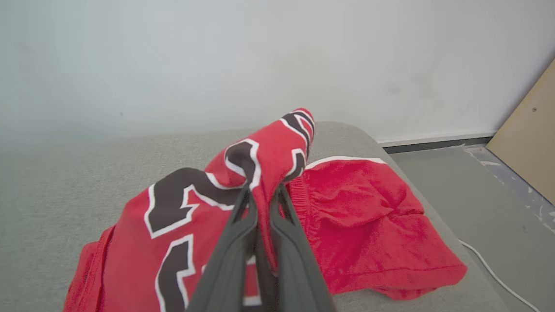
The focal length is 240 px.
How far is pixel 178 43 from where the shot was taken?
518 mm

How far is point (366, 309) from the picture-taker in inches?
8.76

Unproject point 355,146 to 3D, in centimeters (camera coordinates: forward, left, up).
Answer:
(41.1, -13.0, 1.6)

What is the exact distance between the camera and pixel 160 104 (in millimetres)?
589

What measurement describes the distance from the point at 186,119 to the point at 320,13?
39.9cm

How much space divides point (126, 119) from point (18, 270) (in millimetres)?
453

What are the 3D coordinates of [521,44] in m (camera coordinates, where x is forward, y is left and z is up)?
(0.651, -0.648, 0.297)

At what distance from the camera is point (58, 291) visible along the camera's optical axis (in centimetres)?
20.2

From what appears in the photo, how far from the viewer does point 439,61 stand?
0.646 m

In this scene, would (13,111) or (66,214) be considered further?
(13,111)

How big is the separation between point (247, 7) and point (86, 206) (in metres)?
0.460

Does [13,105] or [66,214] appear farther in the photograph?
[13,105]

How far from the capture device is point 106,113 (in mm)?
579

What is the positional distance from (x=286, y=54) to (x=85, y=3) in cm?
40.8

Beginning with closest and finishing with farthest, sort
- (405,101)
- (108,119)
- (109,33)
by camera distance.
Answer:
1. (109,33)
2. (108,119)
3. (405,101)

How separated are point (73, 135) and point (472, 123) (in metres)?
1.199

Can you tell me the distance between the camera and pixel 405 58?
0.626m

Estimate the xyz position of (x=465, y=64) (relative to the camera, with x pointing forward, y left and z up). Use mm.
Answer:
(666, -502, 243)

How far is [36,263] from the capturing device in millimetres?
222

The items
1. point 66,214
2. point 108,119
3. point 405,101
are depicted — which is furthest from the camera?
point 405,101

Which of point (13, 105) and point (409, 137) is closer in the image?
point (13, 105)

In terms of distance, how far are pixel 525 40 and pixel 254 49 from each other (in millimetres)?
715

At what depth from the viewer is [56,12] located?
0.447 metres
